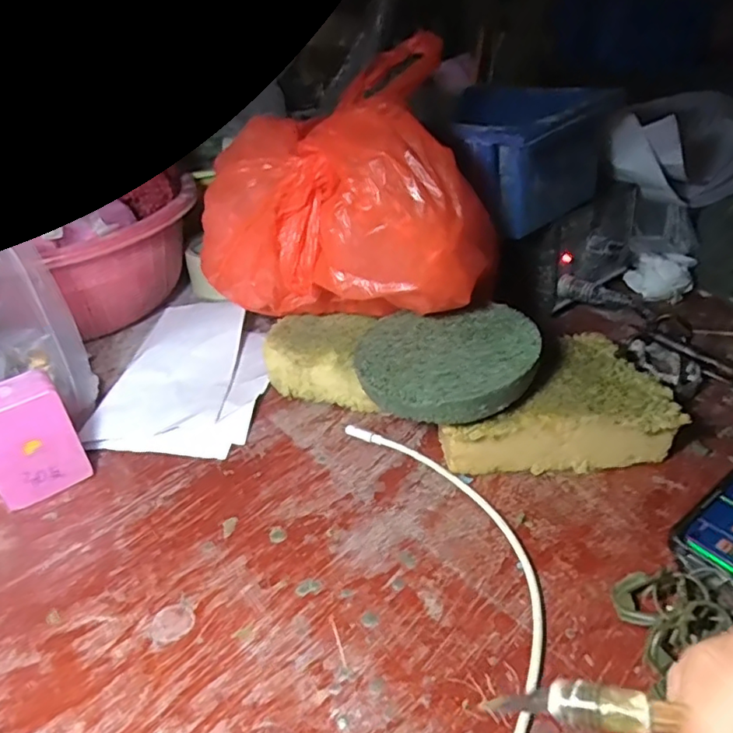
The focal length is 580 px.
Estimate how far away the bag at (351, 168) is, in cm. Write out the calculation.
Endpoints: (201, 221), (491, 221)
Physical size ~ 18.9 cm
Size in pixels = 491 - 201 = 290 px
Distance = focal length * physical size / size in pixels = 580 * 18.9 / 290 = 37.8 cm
